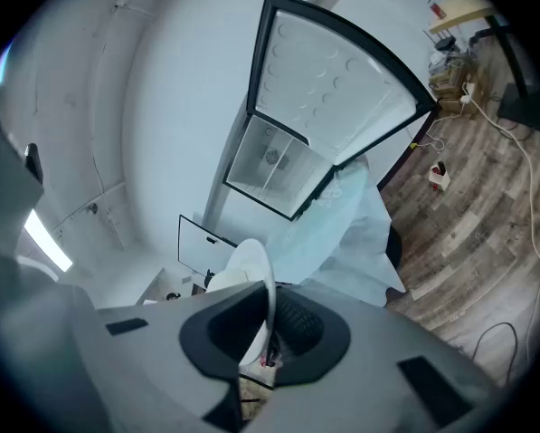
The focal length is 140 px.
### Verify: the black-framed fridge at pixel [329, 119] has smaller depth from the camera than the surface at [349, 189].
yes

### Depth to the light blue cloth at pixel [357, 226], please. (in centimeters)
35.8

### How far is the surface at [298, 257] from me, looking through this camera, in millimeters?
535

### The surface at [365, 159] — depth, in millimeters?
411

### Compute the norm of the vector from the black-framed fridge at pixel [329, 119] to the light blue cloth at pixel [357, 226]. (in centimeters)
33.3

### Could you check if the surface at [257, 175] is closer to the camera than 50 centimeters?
no

